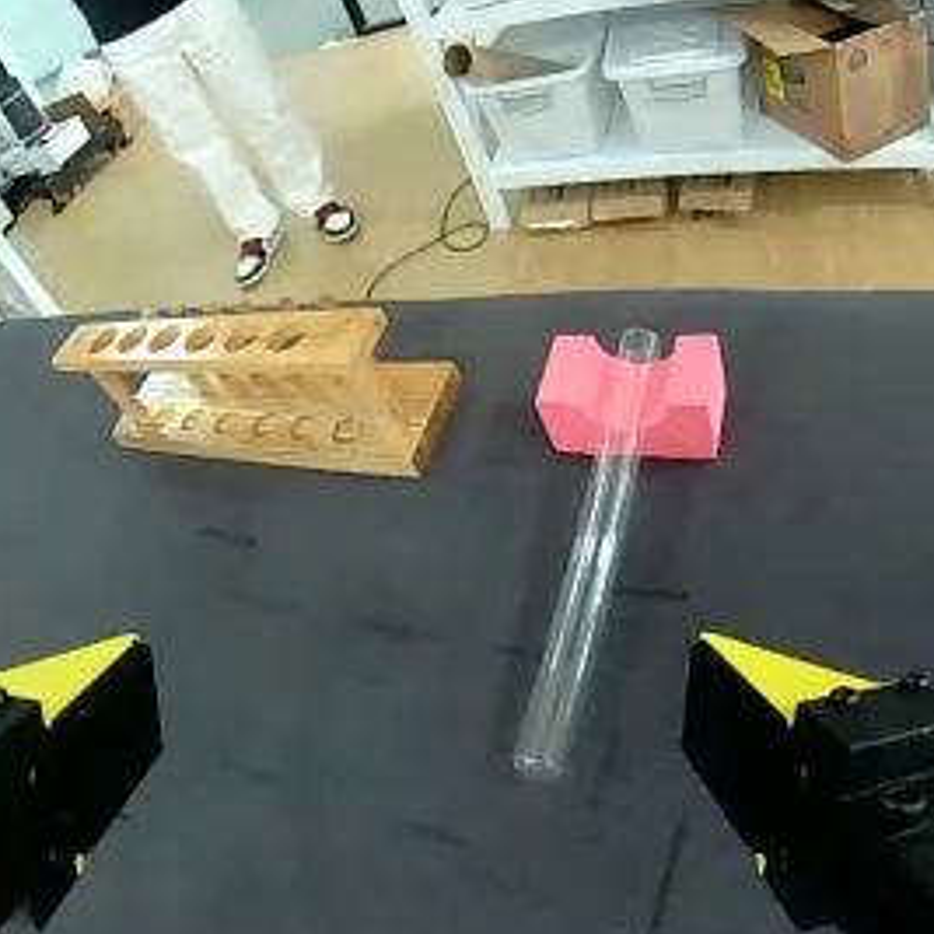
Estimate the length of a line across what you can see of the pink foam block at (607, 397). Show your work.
Actual span ≈ 8.2 cm
Opposite edges: (536, 397), (722, 397)
Span in the image = 722 - 536 = 186 px
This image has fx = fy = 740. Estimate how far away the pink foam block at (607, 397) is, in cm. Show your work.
Distance from the camera = focal length * actual span / span in the image = 740 * 8.2 / 186 = 32.6 cm
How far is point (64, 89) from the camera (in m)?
3.689
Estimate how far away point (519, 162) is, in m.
1.712
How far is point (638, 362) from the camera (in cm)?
32.5
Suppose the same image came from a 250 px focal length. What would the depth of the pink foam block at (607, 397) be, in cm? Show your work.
Distance from the camera = focal length * actual span / span in the image = 250 * 8.2 / 186 = 11.0 cm
